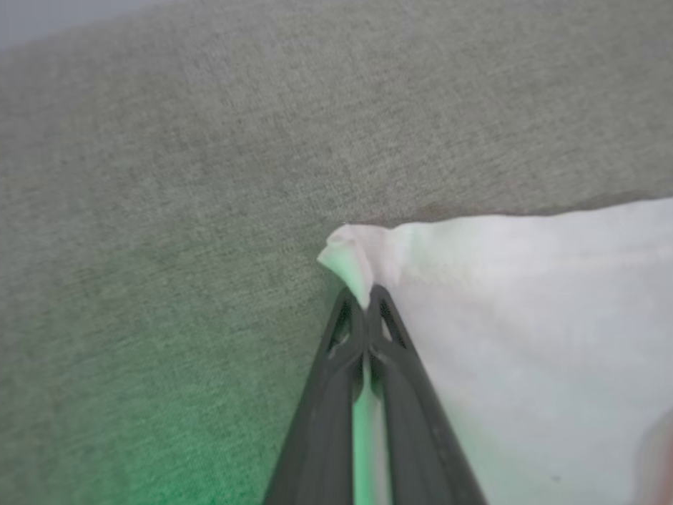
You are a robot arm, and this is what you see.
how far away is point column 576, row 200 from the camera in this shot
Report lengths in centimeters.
14.0
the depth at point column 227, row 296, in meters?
0.124
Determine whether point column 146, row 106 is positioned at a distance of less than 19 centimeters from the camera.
yes
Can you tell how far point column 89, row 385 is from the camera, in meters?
0.117
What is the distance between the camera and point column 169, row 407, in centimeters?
11.8
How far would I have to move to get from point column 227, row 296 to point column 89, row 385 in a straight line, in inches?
2.0
